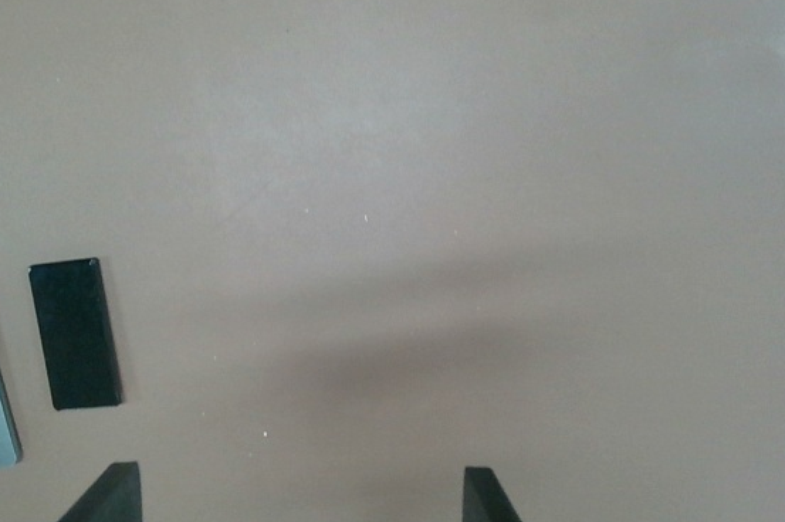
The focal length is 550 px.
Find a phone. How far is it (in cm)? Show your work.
Position in the image: (75, 332)
Edges: (63, 261), (89, 407)
Apparent size = √((89 − 63)² + (407 − 261)²) = 148 px
Actual size ≈ 15.8 cm
Distance from the camera = focal length × actual size ÷ apparent size = 550 × 15.8 ÷ 148 = 58.7 cm
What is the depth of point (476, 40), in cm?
51.6
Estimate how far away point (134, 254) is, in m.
0.559
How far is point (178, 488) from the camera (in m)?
0.599
